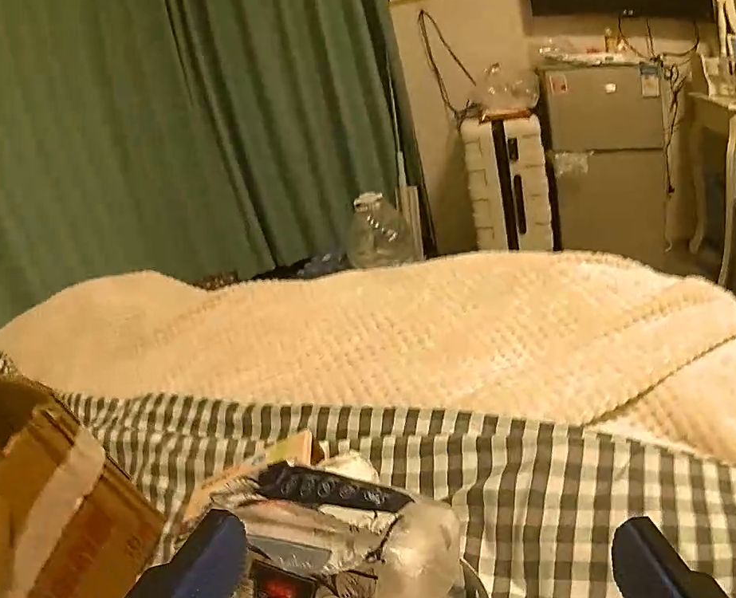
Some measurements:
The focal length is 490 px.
Seen from the camera, point 341,73 lies further off than point 357,408 by about 5.2 ft.
Seen from the camera, point 189,1 lies further off than point 309,537 by about 5.5 ft.
Seen from the camera, point 686,215 lies further off than point 584,63 by about 1.1 ft.
The estimated depth of point 712,239 from the camera is 5.3 ft.
In the real scene, point 341,73 and point 584,63 are separated by 3.3 ft, point to point.
